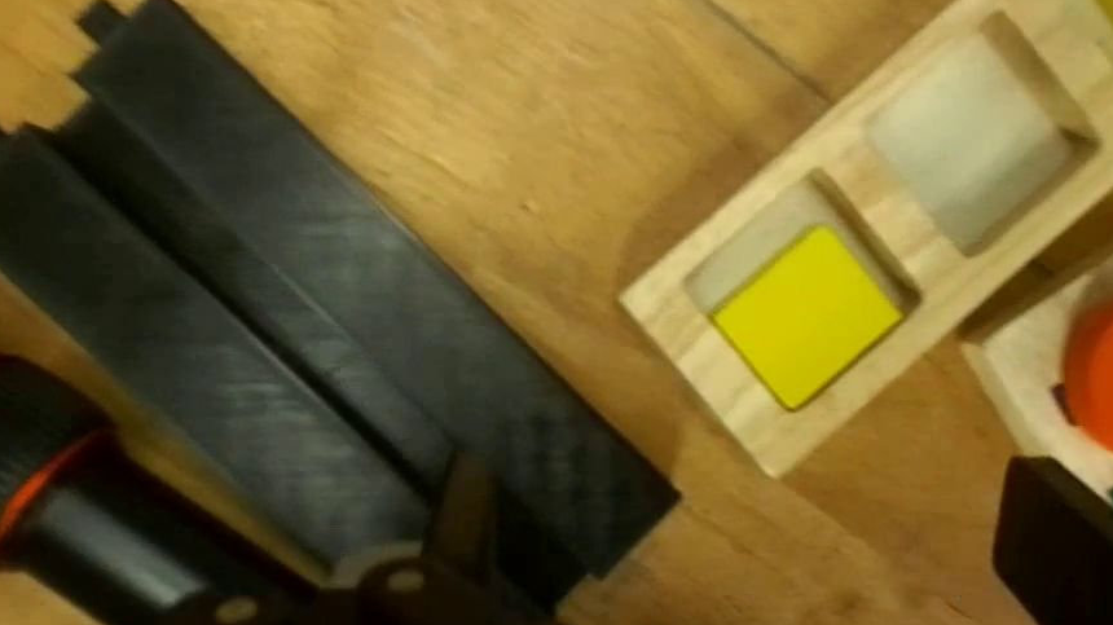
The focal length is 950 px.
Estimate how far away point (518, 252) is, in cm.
21.5
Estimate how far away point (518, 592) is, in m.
0.211
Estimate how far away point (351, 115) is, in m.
0.210
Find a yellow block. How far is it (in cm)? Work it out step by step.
Location: (806, 316)
Edge pixels: (749, 365), (862, 268)
Apparent size = √((862 − 749)² + (365 − 268)²) = 149 px
Physical size ≈ 3.2 cm
Distance = focal length × physical size ÷ apparent size = 950 × 3.2 ÷ 149 = 20.4 cm
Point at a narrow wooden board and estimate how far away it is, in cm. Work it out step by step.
Location: (1025, 9)
Edge pixels: (933, 21), (1092, 203)
Apparent size = √((1092 − 933)² + (203 − 21)²) = 242 px
Physical size ≈ 5.3 cm
Distance = focal length × physical size ÷ apparent size = 950 × 5.3 ÷ 242 = 20.8 cm
